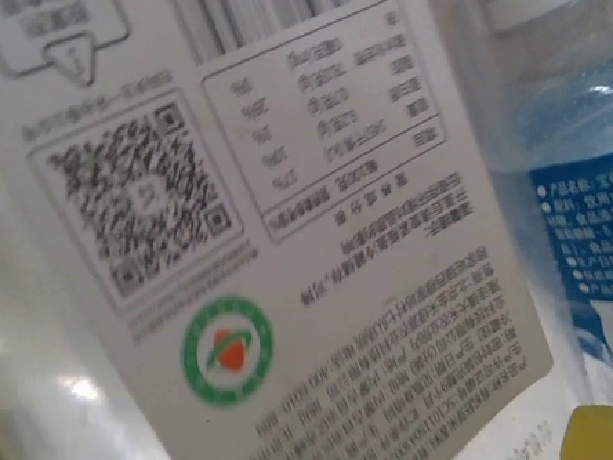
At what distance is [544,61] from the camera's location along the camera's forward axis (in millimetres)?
133

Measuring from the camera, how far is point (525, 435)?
0.152 m

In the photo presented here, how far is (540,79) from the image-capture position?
13.3cm

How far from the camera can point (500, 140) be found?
0.134 m

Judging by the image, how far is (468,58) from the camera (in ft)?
0.427

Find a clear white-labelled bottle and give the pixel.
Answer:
[256, 247]

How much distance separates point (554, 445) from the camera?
0.506 feet
